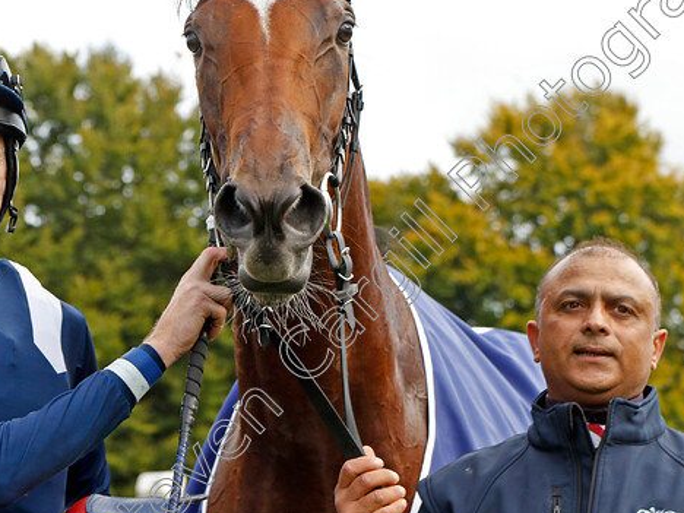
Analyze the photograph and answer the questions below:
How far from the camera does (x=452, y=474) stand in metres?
2.86

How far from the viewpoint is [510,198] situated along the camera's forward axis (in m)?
18.8

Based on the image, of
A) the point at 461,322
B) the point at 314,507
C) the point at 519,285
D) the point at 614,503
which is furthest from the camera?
the point at 519,285

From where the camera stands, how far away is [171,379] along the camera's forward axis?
18.0 metres

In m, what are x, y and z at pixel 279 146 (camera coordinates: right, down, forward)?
(-0.14, -0.25, 2.54)

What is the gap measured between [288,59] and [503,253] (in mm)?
15382

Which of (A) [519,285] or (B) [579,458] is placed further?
(A) [519,285]

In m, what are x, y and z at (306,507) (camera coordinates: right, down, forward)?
(-0.10, 0.69, 3.11)

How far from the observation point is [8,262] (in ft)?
10.4

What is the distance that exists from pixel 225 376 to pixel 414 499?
15.1 meters

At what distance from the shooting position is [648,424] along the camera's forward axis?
2.67m

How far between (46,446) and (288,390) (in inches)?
30.5

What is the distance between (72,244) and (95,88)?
168 inches

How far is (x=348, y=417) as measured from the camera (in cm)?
283

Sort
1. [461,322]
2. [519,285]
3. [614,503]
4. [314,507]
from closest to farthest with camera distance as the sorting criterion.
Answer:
[614,503]
[314,507]
[461,322]
[519,285]

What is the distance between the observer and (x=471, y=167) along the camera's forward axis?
392 cm

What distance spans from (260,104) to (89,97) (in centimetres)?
2041

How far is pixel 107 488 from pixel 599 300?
1.43 metres

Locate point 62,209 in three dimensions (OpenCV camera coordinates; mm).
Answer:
(-5054, -843, 19988)

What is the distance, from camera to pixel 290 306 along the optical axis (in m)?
2.86

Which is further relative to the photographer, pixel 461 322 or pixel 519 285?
pixel 519 285

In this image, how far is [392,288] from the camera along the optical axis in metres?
3.54

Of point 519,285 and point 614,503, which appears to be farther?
point 519,285
